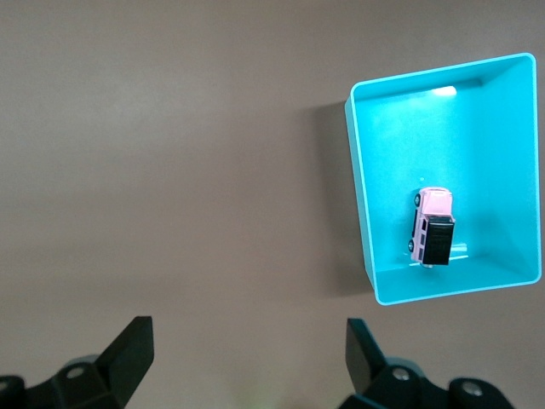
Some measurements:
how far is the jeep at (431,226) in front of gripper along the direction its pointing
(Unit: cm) roughly 35.0cm
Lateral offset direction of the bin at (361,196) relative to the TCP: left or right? right
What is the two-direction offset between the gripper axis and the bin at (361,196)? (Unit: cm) right 14.4cm, then up 3.5cm
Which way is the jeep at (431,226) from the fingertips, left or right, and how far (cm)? right 26.0cm
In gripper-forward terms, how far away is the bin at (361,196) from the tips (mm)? roughly 336mm
